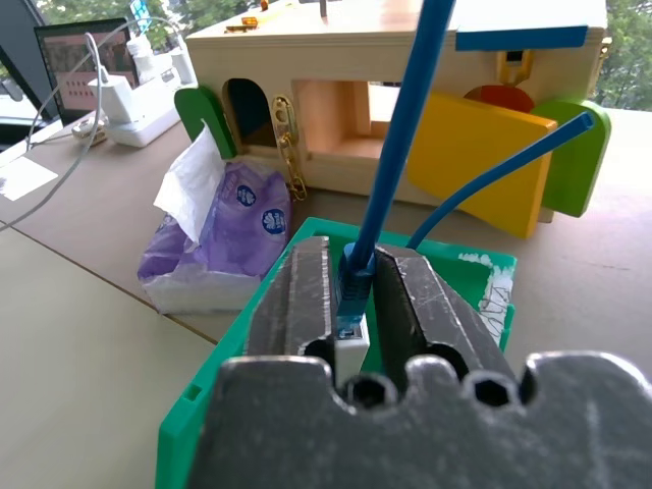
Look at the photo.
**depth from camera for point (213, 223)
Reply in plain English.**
The estimated depth of point (213, 223) from the camera is 11.7 in.

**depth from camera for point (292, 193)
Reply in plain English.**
The estimated depth of point (292, 193) from the camera is 15.1 in.

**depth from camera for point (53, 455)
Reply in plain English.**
The estimated depth of point (53, 455) from the camera is 9.9 in.

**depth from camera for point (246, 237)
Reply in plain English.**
The estimated depth of point (246, 237) from the camera is 11.9 in.

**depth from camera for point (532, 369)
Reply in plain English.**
The estimated depth of point (532, 369) from the camera is 2.4 in.

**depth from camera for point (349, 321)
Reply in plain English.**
The estimated depth of point (349, 321) from the camera is 4.4 in.

